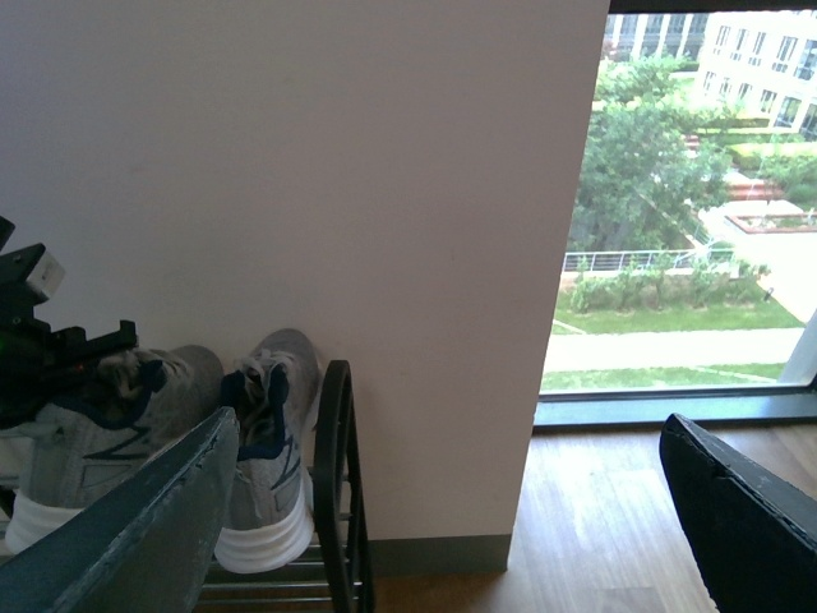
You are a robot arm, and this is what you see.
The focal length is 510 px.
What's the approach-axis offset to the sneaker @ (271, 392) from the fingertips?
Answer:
about 26.3 centimetres
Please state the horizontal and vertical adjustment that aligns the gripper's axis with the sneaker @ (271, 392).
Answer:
left: 12.5 centimetres, down: 20.5 centimetres
